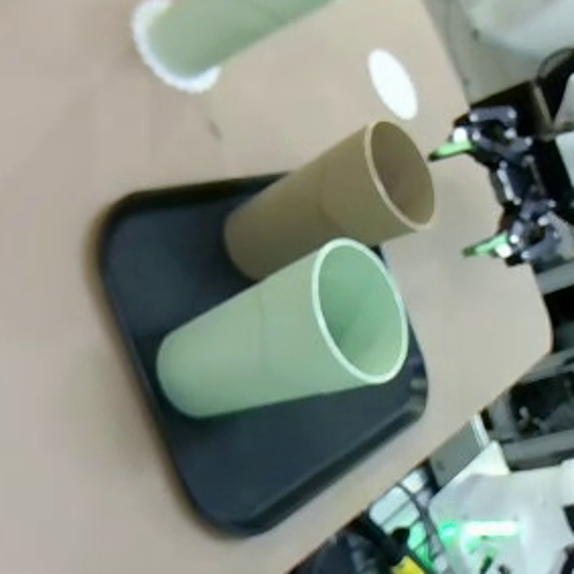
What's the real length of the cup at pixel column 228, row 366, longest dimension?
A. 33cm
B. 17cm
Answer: B. 17cm
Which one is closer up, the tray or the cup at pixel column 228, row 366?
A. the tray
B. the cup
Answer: B. the cup
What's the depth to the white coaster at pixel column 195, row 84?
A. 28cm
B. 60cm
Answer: B. 60cm
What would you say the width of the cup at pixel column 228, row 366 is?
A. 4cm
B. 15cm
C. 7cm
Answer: C. 7cm
